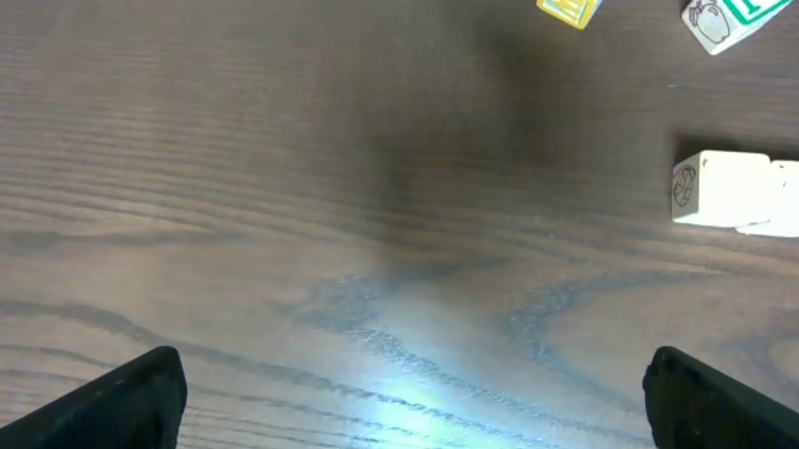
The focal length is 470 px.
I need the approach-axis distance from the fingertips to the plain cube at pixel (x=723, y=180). Approximately 4.8 inches
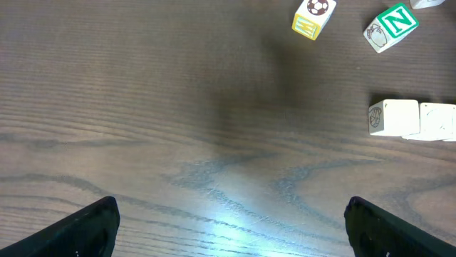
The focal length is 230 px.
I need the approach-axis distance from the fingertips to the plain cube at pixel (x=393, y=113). Approximately 4.8 inches
